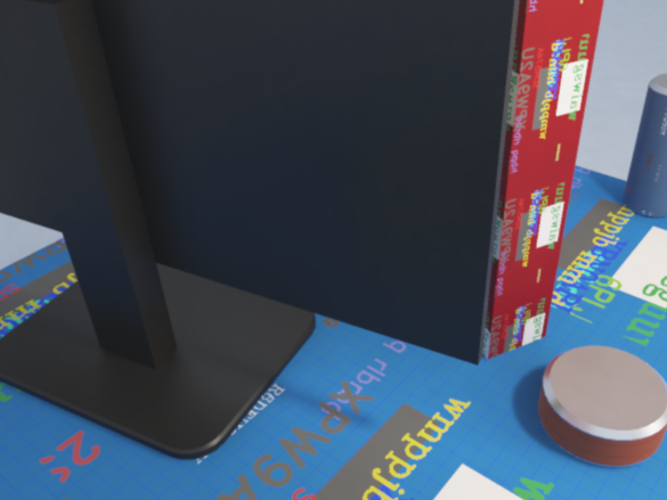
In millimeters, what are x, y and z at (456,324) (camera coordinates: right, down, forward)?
(71, 42, 395)

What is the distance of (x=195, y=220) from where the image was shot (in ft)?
1.502

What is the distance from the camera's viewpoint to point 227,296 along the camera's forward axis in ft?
1.966

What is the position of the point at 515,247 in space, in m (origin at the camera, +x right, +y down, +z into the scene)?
(0.127, -0.002, 0.479)

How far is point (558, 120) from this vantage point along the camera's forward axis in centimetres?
43.2

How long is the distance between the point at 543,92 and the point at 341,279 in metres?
0.166

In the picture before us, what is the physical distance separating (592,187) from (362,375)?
0.366 meters

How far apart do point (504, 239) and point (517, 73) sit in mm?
118

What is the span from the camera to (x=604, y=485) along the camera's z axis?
1.438 feet

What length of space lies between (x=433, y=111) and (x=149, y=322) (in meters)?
0.284

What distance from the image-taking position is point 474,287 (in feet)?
1.228

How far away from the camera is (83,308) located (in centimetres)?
59.7

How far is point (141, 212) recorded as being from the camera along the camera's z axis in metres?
0.476

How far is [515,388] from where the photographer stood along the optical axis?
0.509 m

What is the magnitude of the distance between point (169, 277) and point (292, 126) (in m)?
0.292

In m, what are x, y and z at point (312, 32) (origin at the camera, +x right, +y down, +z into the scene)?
(-0.010, -0.105, 0.338)

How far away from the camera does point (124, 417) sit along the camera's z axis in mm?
497
